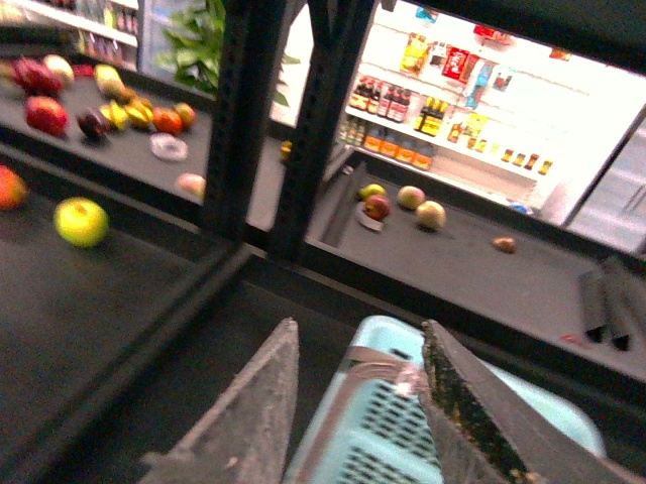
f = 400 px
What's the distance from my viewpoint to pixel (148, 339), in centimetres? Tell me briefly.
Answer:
55.7 cm.
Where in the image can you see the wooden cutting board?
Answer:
There isn't a wooden cutting board in this view.
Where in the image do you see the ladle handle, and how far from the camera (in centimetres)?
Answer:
I can't tell, because I don't see any ladle handle.
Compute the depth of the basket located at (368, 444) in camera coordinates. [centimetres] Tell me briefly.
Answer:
Approximately 55.5 cm.
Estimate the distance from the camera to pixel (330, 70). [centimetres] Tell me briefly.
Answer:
63.4 cm.
